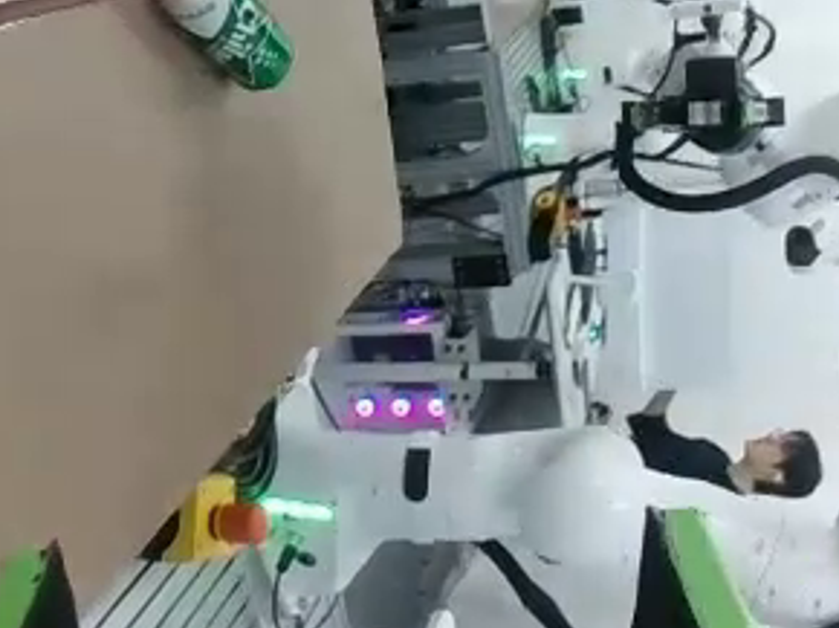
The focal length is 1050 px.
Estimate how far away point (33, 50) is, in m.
0.556
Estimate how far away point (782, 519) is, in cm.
91.1
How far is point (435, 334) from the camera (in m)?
3.015
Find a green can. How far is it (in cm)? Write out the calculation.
Location: (215, 7)
Edges: (207, 49), (260, 0)
Span in the image = sqrt((260 - 207)^2 + (49 - 0)^2) = 72 px
Physical span ≈ 5.0 cm
Depth = focal length * physical span / span in the image = 1050 * 5.0 / 72 = 72.9 cm
